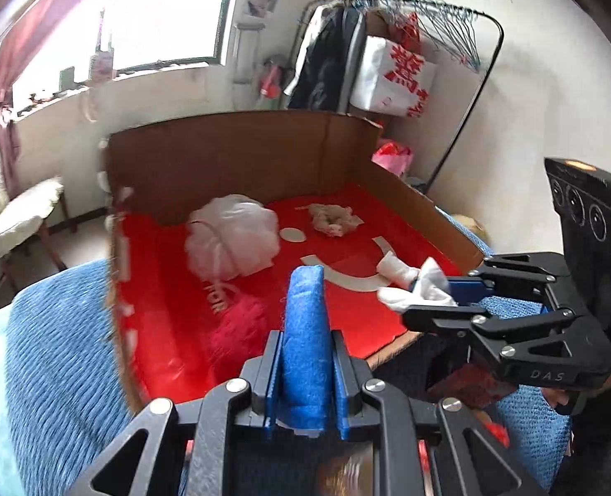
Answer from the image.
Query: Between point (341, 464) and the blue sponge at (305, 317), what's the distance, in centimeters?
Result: About 12.7 cm, straight-line.
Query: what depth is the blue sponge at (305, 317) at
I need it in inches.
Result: Looks like 4.1 in.
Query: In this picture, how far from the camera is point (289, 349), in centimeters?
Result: Around 9.7 cm.
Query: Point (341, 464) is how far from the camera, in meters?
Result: 0.130 m from the camera.
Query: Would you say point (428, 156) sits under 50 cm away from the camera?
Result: No.
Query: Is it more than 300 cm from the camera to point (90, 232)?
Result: No.
